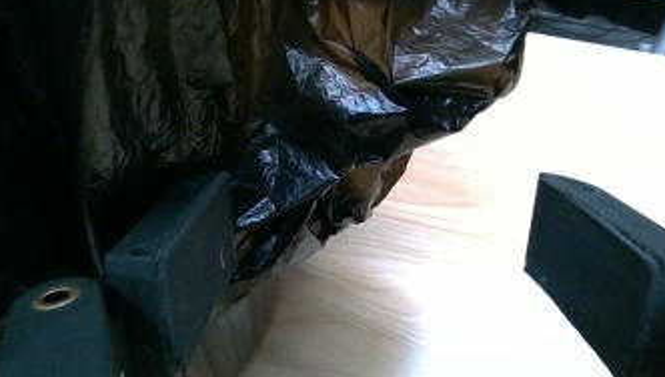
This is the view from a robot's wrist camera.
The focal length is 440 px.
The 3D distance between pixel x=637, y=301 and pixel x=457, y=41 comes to 5.8 centimetres.
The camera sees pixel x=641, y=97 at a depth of 32.4 centimetres.
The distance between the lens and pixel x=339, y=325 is 20.2 centimetres.
